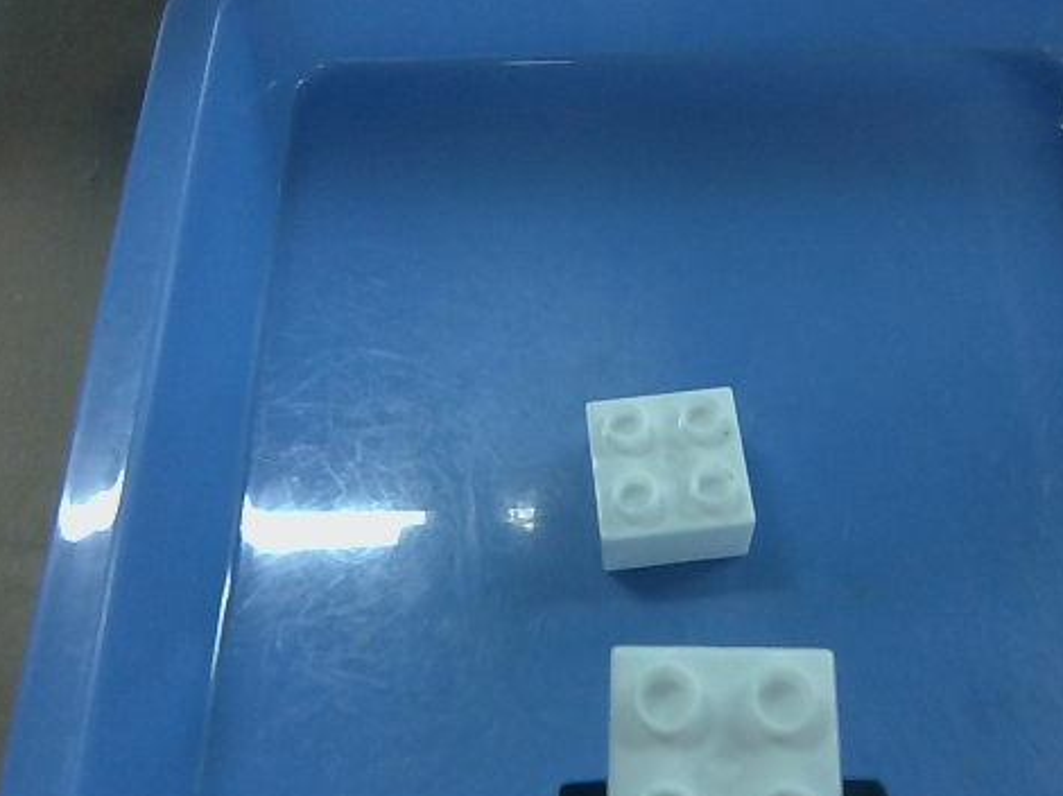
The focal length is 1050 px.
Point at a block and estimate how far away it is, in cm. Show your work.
Position in the image: (724, 790)
Edge pixels: (609, 767), (837, 767)
Span in pixels = 837 - 609 = 228 px
Physical span ≈ 3.2 cm
Distance = focal length × physical span / span in pixels = 1050 × 3.2 / 228 = 14.7 cm
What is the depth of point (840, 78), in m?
0.290
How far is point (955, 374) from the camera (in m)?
0.250
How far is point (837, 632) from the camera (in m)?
0.224
